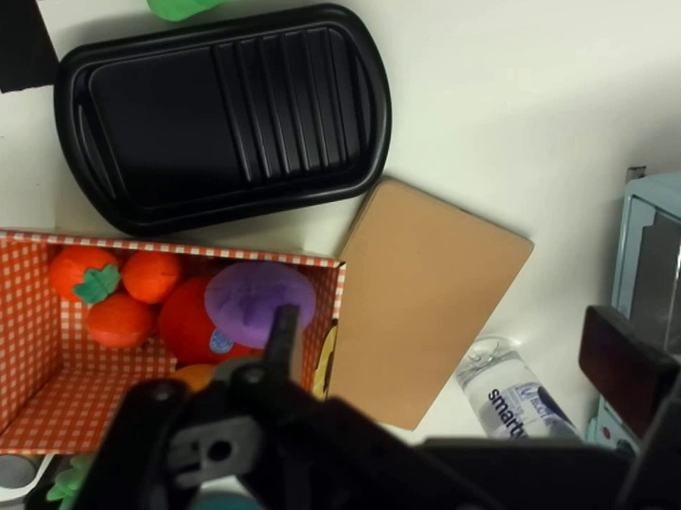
I need to know: is point (386, 217) over 40 cm from the camera?
[a] No
[b] Yes
b
Are the camera and point (311, 59) separated by more than 32 cm?
[a] No
[b] Yes
b
Report the depth value at point (191, 149).
[a] 171.9 cm
[b] 43.7 cm
[c] 86.7 cm
b
Find the depth of point (74, 248).
[a] 72.2 cm
[b] 41.5 cm
[c] 23.9 cm
b
I need to know which of point (464, 190) and point (114, 89) is farther from the camera.
[a] point (114, 89)
[b] point (464, 190)
b
what is distance of point (668, 100) to the camera
[a] 47.6 cm
[b] 84.9 cm
a
